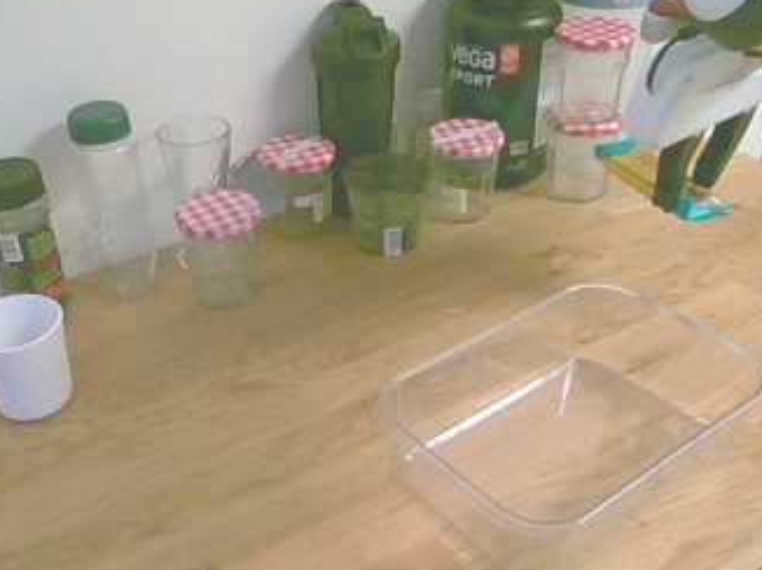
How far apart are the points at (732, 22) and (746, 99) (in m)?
0.220
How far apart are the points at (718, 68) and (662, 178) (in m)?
0.130
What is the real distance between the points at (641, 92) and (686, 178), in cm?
12.8
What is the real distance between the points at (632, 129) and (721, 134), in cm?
12.7
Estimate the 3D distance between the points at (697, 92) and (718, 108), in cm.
3.9
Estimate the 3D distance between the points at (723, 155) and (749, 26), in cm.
27.7
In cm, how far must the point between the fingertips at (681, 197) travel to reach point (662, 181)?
3.9
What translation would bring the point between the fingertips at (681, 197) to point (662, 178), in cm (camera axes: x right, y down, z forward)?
-2.8, -1.2, -2.8
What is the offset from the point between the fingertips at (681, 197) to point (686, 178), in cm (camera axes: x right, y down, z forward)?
-1.4, -0.9, -4.1
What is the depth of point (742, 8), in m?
0.530
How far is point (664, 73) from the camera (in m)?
0.673
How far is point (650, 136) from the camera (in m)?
0.700
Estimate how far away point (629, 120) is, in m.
0.710
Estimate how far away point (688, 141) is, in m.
0.745
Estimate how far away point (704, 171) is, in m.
0.815
